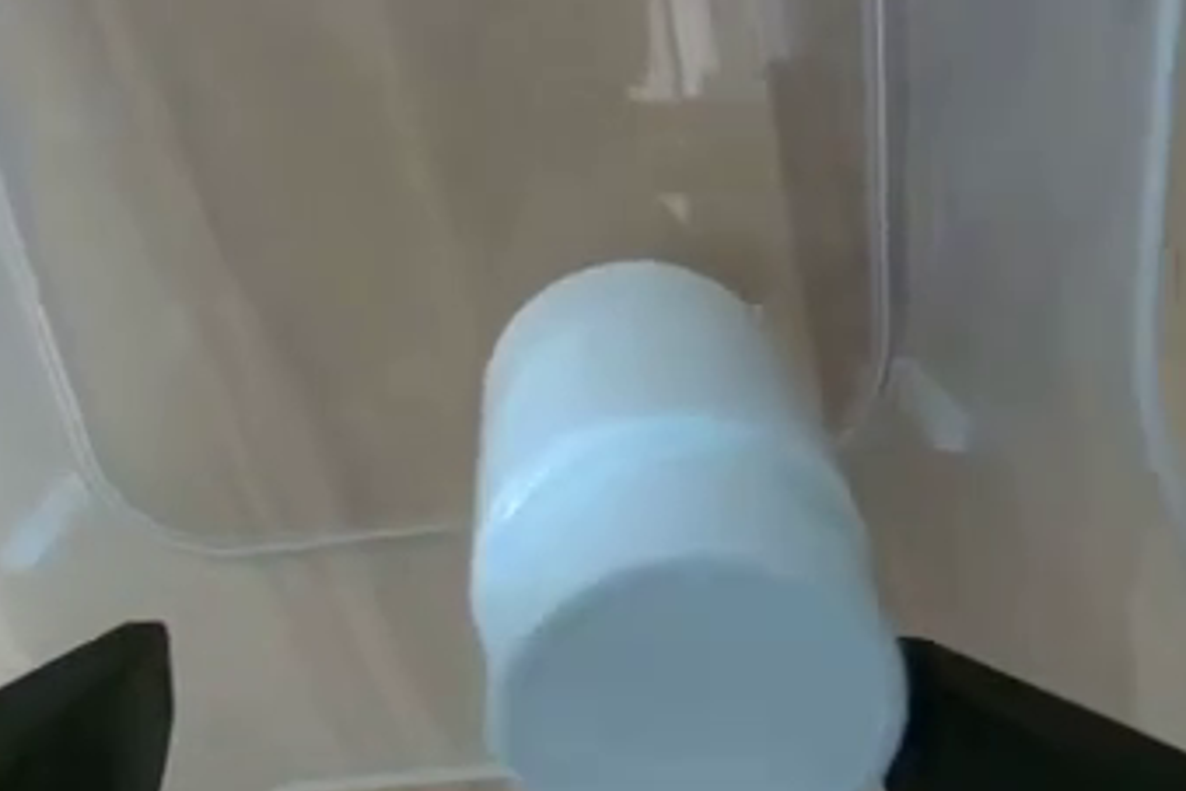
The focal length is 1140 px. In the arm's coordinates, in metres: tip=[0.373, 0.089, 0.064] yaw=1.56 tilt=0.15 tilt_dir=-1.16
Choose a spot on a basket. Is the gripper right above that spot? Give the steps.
Basket: pixel (358, 274)
Where the gripper would land: (542, 694)
Gap right in the picture ≈ -0.030 m
Gap up in the picture ≈ 0.027 m
Picture right, in the arm's axes = (cos(yaw), sin(yaw)) = (cos(1.56), sin(1.56)) = (0.011, 1.000)
Picture up, in the arm's axes = (-sin(yaw), cos(yaw)) = (-1.000, 0.011)
Move = gap right · picture right + gap up · picture up = -0.030 · (0.011, 1.000) + 0.027 · (-1.000, 0.011) = (-0.027, -0.030) m
Goal = tip + move = (0.373, 0.089) + (-0.027, -0.030) = (0.346, 0.059) m
Length of the move = √((-0.027)² + (-0.030)²) = 0.040 m
Lined up (within 0.02 m)? 0.040 ≥ 0.02, so no
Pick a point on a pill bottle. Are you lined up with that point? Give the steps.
Pill bottle: pixel (687, 572)
Where the gripper would land: (542, 694)
Gap right in the picture ≈ 0.011 m
Gap up in the picture ≈ 0.019 m
Picture right, in the arm's axes = (cos(yaw), sin(yaw)) = (cos(1.56), sin(1.56)) = (0.011, 1.000)
Picture up, in the arm's axes = (-sin(yaw), cos(yaw)) = (-1.000, 0.011)
Move = gap right · picture right + gap up · picture up = 0.011 · (0.011, 1.000) + 0.019 · (-1.000, 0.011) = (-0.019, 0.011) m
Goal = tip + move = (0.373, 0.089) + (-0.019, 0.011) = (0.354, 0.100) m
Length of the move = √((-0.019)² + 0.011²) = 0.022 m
Lined up (within 0.02 m)? 0.022 ≥ 0.02, so no
